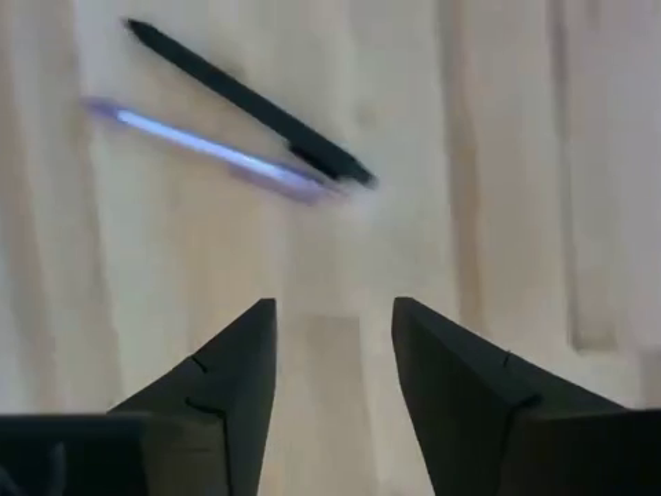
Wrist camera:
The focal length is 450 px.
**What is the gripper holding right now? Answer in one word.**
Nothing

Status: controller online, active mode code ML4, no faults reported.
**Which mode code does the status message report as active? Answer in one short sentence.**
The active mode code is ML4.

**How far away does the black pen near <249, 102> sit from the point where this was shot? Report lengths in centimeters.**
Approximately 20.8cm.

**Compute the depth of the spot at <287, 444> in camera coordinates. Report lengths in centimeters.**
23.3cm.

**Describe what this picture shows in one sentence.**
Two dark, open gripper fingers reach in from the bottom over a light wooden surface, where a black pen and a shiny bluish-purple pen lie close together.

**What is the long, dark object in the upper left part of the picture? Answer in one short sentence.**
It is a black pen.

